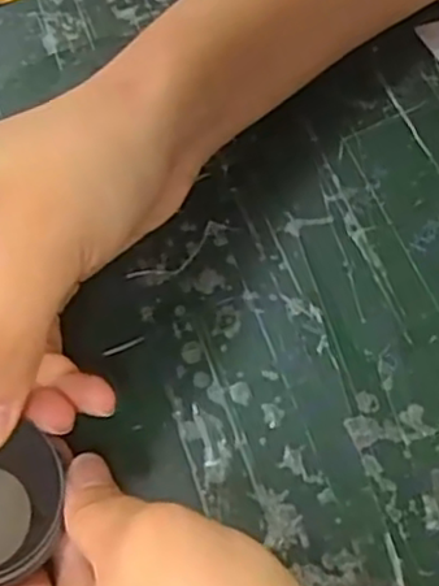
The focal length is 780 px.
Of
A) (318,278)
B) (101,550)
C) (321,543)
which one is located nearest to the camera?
(101,550)

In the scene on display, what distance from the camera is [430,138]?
28.7 centimetres

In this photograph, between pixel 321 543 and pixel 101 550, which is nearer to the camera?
pixel 101 550

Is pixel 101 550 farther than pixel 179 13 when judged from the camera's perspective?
No

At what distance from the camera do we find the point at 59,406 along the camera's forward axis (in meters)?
0.23

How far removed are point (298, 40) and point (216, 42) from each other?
0.04 m

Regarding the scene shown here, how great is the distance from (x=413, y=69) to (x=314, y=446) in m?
0.16

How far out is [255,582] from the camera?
0.17 m

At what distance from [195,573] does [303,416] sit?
8.0 centimetres

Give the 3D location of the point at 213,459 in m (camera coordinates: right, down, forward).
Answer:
(-0.001, 0.049, 0.242)

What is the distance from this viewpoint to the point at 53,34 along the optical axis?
12.84 inches

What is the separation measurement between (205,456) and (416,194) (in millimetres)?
118

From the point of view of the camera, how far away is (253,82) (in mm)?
256

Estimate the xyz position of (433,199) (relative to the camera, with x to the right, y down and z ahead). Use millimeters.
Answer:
(77, -34, 276)

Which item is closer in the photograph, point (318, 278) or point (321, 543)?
point (321, 543)

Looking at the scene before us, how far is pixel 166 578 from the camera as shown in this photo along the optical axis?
0.17 metres

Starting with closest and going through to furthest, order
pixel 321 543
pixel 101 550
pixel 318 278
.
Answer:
1. pixel 101 550
2. pixel 321 543
3. pixel 318 278

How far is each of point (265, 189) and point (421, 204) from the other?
57 millimetres

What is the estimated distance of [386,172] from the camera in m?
0.28

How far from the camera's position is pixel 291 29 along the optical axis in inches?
10.33

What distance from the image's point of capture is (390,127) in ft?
0.95

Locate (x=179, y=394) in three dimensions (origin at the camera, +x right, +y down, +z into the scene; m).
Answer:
(-0.012, 0.031, 0.252)

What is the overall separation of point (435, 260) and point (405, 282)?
14 millimetres
